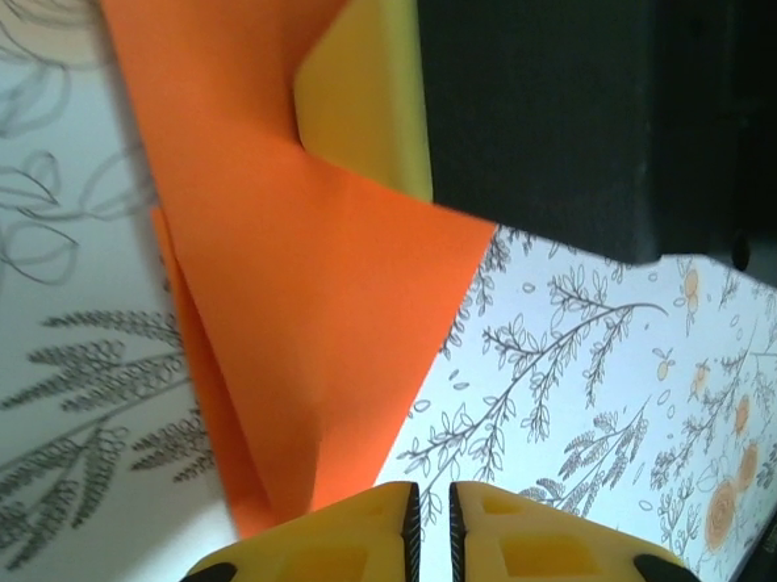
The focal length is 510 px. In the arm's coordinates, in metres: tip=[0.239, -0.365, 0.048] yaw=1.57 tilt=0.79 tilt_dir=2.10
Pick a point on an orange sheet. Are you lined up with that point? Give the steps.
Orange sheet: pixel (320, 283)
Going straight down, the gripper lands at: (344, 458)
Error right in the picture ≈ -0.005 m
Error up in the picture ≈ 0.041 m
Picture right, in the arm's axes = (cos(yaw), sin(yaw)) = (cos(1.57), sin(1.57)) = (0.001, 1.000)
Picture up, in the arm's axes = (-sin(yaw), cos(yaw)) = (-1.000, 0.001)
Move = error right × picture right + error up × picture up = -0.005 × (0.001, 1.000) + 0.041 × (-1.000, 0.001) = (-0.041, -0.005) m
New position = tip + move = (0.239, -0.365) + (-0.041, -0.005) = (0.198, -0.370) m
Length of the move = √((-0.041)² + (-0.005)²) = 0.041 m
Lined up (within 0.02 m)? 0.041 ≥ 0.02, so no
